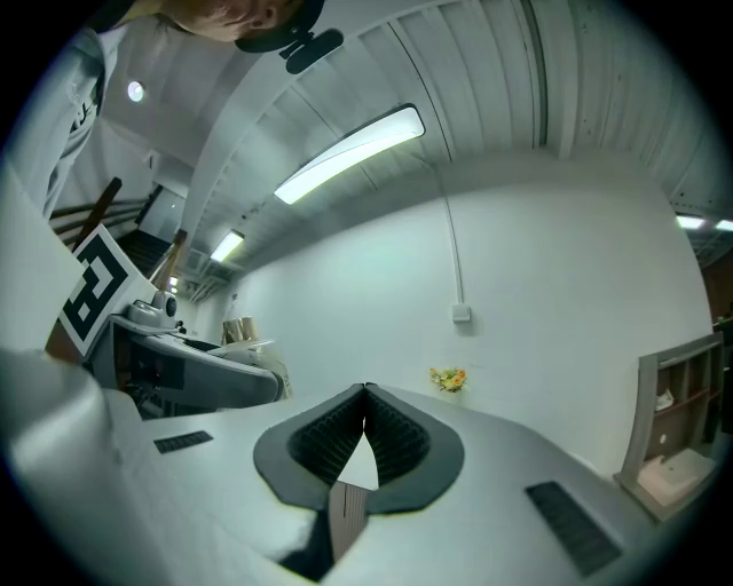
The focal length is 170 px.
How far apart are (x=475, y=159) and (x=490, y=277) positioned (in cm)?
102.5

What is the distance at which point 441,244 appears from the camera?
1.011 metres

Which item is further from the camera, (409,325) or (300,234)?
(300,234)

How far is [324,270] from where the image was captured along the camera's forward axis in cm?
151.6

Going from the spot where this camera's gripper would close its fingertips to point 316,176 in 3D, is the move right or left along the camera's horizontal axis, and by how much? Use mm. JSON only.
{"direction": "left", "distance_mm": 345}

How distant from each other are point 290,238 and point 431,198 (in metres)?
1.750

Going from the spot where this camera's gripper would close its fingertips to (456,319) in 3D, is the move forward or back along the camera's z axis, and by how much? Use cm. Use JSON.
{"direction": "forward", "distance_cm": 69.4}

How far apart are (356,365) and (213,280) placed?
4089 mm

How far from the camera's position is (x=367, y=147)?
849 millimetres

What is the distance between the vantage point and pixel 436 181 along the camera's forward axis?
117.5cm

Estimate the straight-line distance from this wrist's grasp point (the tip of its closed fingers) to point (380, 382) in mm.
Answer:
971

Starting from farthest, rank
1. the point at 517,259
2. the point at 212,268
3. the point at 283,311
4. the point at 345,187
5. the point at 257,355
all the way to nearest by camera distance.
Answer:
the point at 212,268 > the point at 283,311 > the point at 345,187 > the point at 517,259 > the point at 257,355

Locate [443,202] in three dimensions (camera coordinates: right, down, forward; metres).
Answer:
(0.542, -0.638, 1.092)

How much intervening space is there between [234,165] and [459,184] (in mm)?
1954

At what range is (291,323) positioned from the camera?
155.6 centimetres

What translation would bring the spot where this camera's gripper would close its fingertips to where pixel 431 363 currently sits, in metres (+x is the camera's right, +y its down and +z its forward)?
(0.340, 0.320, 0.732)

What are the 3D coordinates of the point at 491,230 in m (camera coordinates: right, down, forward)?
(0.733, -0.362, 0.863)

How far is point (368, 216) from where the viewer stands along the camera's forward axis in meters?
1.438

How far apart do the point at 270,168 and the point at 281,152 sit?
21.5cm

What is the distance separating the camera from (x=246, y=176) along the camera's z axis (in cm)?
130.9

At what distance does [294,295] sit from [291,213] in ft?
3.309

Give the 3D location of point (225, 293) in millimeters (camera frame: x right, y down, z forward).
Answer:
(-3118, 35, 3190)

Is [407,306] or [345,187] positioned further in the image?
[345,187]

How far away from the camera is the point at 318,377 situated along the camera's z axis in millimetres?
1192

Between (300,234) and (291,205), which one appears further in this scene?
(300,234)

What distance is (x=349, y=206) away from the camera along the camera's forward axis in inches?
64.15

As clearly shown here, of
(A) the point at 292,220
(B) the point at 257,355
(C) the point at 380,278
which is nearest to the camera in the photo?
(B) the point at 257,355
